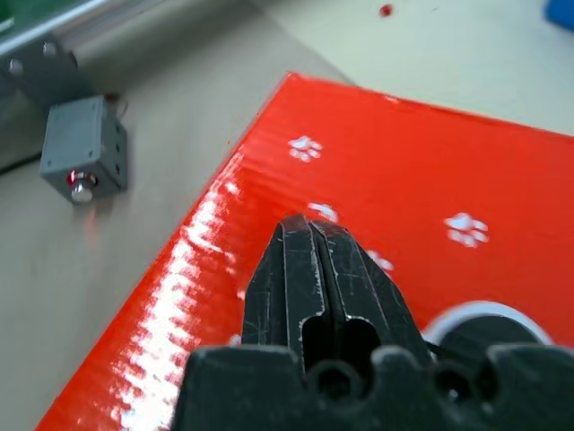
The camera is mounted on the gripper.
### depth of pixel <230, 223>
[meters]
0.14 meters.

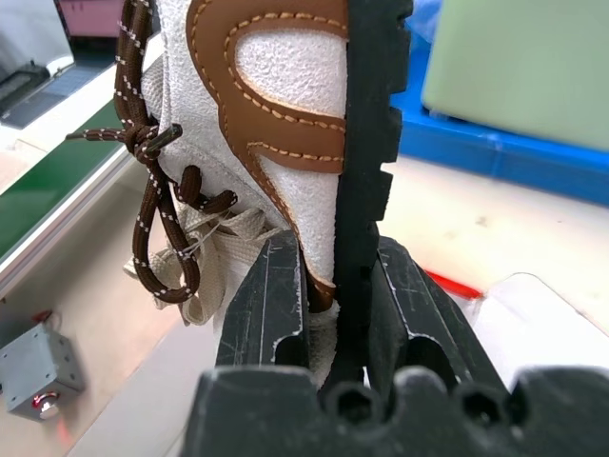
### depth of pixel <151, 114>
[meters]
0.10 meters.

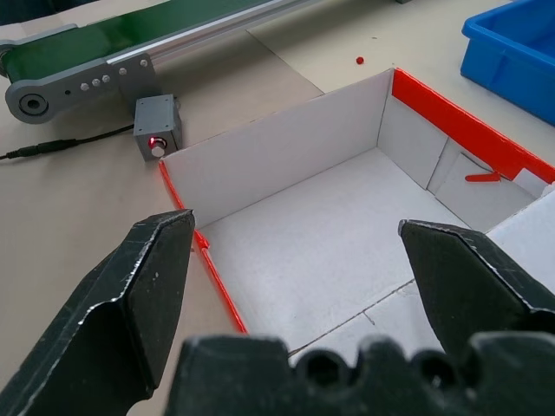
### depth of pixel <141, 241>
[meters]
0.07 meters.

